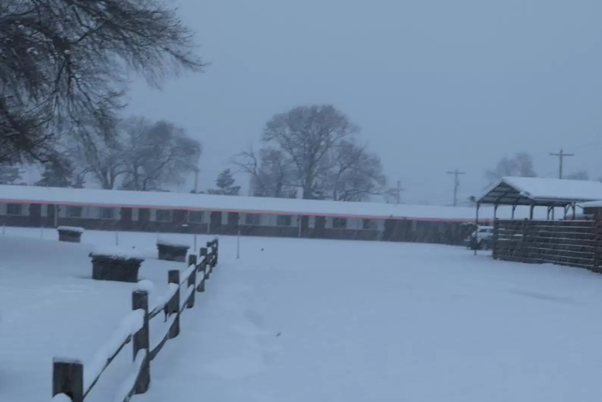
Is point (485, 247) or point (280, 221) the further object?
point (280, 221)

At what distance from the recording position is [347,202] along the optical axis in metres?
63.1

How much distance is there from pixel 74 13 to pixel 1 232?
29.0 m

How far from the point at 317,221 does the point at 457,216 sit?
12686 millimetres

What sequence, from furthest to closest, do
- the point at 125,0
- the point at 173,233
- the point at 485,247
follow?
1. the point at 173,233
2. the point at 485,247
3. the point at 125,0

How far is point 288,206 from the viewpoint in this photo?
5980 centimetres

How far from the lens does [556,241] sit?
28.6 m

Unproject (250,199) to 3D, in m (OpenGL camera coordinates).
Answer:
(-4.35, 0.09, -61.00)

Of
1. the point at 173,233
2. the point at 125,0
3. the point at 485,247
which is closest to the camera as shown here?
the point at 125,0

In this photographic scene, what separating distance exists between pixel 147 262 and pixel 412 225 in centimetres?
4116

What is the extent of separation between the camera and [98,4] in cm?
1773

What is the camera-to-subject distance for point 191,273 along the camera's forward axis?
1116 centimetres

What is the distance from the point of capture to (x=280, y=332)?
10751 millimetres

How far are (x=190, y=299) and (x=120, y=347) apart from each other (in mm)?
7571

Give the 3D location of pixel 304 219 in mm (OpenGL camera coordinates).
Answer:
(343, -1655, -59956)

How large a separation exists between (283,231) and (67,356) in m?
55.8

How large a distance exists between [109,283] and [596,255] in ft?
58.1

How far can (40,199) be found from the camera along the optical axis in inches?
2188

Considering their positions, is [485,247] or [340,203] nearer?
[485,247]

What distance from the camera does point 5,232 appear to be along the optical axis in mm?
43679

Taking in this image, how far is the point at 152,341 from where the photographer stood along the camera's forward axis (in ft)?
27.0

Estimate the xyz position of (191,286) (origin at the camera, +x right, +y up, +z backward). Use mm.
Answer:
(-1902, -1492, -12076)
